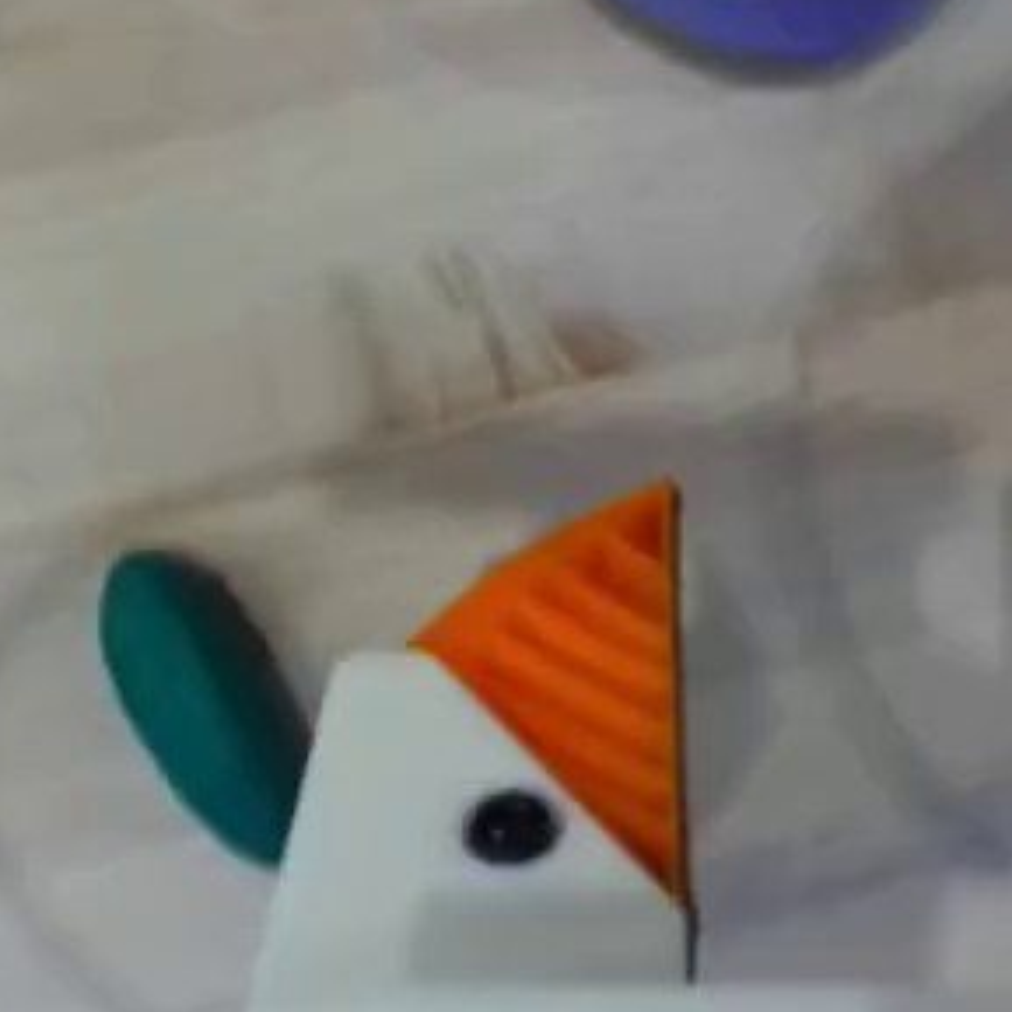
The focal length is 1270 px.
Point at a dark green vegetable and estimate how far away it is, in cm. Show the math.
Location: (204, 702)
Opposite edges: (141, 740), (279, 665)
Size in pixels = √((279 - 141)² + (740 - 665)²) = 157 px
Physical size ≈ 3.8 cm
Depth = focal length × physical size / size in pixels = 1270 × 3.8 / 157 = 30.7 cm
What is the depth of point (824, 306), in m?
0.368
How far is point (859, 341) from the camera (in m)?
0.367
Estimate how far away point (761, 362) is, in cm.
36.4
